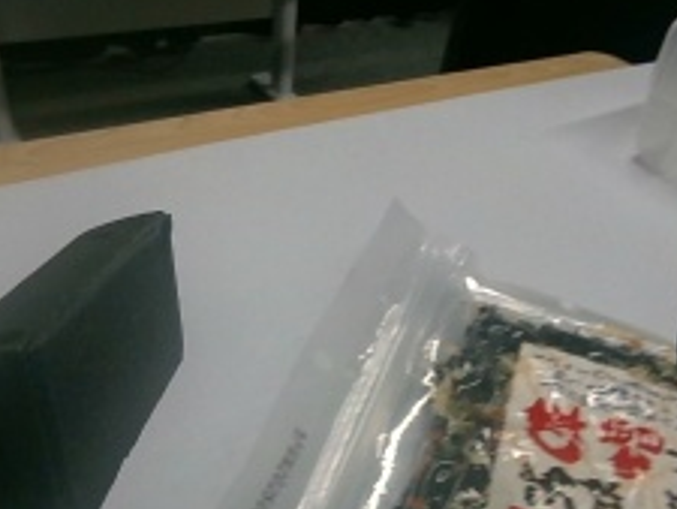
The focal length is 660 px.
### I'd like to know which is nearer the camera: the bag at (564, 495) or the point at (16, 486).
Should be the point at (16, 486).

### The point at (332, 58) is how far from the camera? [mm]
Roughly 2311 millimeters.

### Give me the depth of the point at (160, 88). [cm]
Its depth is about 198.3 centimeters.

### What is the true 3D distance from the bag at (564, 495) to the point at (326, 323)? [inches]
I'd say 4.7 inches.

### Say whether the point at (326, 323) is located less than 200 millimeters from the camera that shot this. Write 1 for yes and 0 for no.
0

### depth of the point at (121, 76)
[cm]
The point at (121, 76) sits about 202.9 centimeters away.

